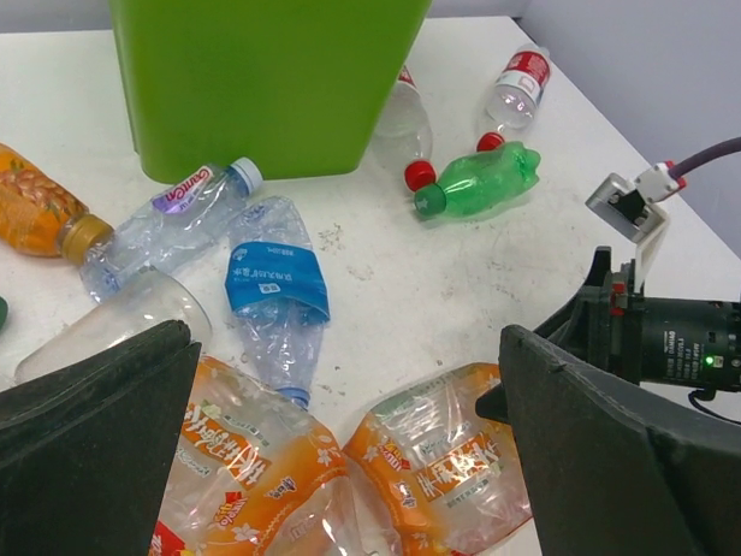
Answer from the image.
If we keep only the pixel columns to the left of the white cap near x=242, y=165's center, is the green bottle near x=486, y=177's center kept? No.
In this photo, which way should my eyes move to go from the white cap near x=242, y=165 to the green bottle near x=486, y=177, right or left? Right.
